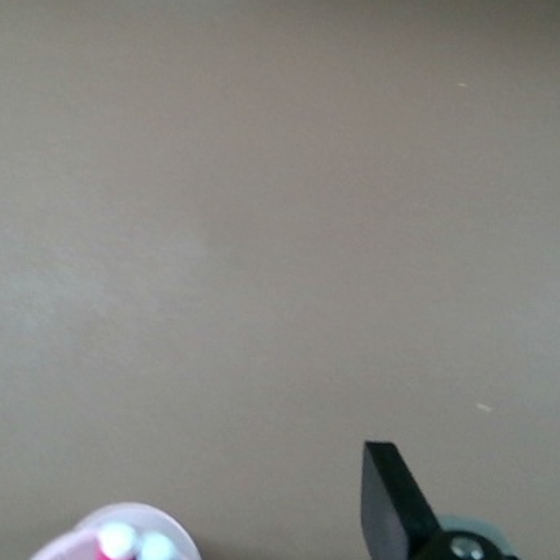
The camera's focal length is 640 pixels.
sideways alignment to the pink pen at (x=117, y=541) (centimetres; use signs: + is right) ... -3.1
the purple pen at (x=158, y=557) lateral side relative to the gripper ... left
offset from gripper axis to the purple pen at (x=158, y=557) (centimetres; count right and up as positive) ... (-1.5, -8.4)
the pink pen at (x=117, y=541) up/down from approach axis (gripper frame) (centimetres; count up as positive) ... -7.4
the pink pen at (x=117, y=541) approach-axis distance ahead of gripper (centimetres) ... 7.6
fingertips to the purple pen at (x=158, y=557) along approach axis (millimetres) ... 81
